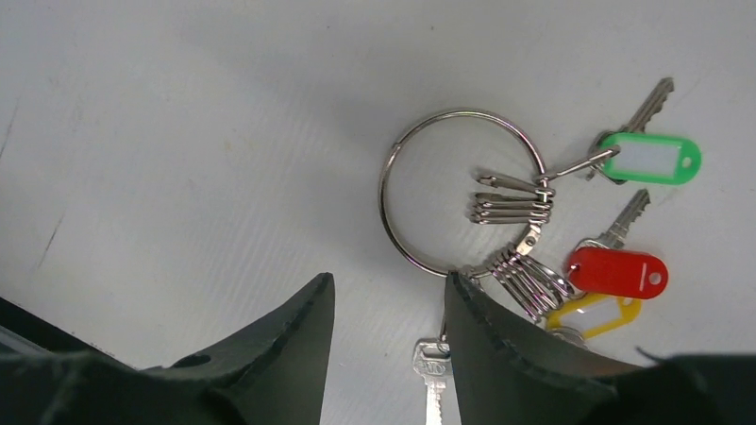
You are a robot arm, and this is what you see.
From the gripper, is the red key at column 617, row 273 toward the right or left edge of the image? right
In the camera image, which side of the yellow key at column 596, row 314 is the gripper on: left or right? left
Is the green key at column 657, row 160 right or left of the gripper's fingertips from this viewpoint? right
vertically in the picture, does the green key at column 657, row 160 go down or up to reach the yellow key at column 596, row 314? down
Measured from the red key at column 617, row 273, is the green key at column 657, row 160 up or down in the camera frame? up
